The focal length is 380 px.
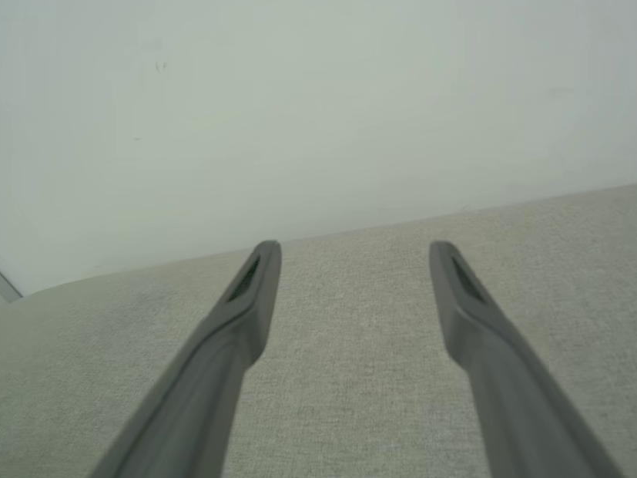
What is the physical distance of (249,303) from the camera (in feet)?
0.280

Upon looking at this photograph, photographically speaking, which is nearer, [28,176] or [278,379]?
[278,379]

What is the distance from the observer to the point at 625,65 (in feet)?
1.482

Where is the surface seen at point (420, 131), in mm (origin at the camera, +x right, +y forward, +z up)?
(155, 554, 163)

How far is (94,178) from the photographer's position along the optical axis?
0.724m

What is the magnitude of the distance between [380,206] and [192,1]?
0.409 m

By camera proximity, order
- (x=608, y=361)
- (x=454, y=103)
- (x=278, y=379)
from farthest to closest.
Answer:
(x=454, y=103), (x=278, y=379), (x=608, y=361)

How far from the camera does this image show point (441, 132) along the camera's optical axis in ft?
1.796

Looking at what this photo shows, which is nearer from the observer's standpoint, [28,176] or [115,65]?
[115,65]

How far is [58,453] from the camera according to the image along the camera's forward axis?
304 mm

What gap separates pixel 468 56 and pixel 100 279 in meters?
0.645

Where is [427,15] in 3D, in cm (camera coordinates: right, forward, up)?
(14.4, 47.5, 29.5)

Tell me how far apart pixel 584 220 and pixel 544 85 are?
9.62 inches

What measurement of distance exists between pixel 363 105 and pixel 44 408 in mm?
513

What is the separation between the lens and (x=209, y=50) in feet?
1.830

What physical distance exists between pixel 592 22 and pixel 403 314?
460mm

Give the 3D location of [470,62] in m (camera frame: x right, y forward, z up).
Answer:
(0.207, 0.492, 0.243)

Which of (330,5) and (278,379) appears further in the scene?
(330,5)

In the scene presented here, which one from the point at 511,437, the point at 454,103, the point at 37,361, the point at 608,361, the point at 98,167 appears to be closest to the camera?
the point at 511,437

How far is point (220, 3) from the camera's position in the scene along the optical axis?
0.520 metres

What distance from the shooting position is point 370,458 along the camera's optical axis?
219mm

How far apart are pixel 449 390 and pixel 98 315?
1.411 ft

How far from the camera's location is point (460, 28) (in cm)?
47.4
